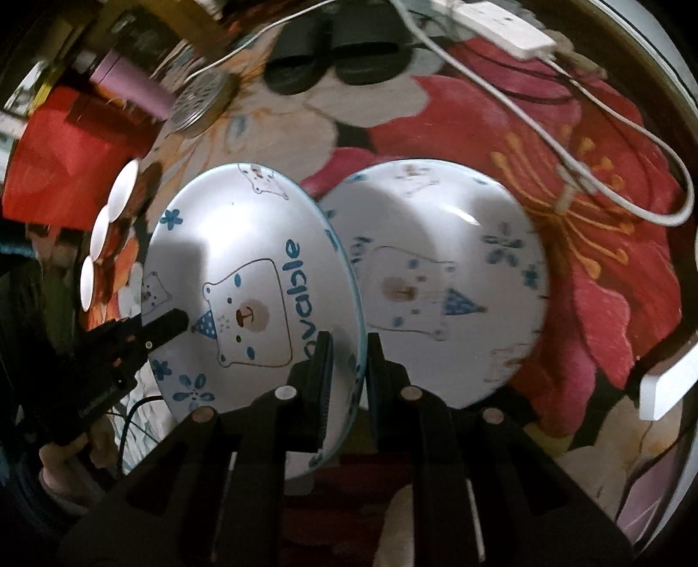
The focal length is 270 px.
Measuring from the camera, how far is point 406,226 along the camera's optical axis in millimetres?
200

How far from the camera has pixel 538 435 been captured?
15.1 cm

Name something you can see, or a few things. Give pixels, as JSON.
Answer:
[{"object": "cable", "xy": [625, 121]}]

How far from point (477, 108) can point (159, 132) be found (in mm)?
570

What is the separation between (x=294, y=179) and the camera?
267 millimetres

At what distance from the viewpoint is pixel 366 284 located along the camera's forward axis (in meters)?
0.212

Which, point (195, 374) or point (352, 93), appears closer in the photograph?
point (195, 374)

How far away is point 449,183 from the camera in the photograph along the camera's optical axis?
181mm

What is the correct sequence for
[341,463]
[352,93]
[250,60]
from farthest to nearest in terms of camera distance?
1. [250,60]
2. [352,93]
3. [341,463]

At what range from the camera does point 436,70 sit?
23.2 centimetres

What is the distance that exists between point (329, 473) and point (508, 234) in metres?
0.265

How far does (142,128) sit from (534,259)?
653 mm

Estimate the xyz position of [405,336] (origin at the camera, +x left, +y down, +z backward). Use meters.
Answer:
(-0.046, 0.044, -0.198)

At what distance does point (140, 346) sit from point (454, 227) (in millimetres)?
239

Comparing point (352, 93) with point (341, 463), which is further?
point (352, 93)

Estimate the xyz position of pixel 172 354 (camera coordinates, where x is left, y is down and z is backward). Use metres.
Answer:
(0.133, 0.059, -0.171)

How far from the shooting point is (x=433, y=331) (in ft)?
0.629

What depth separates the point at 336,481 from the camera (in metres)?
0.214
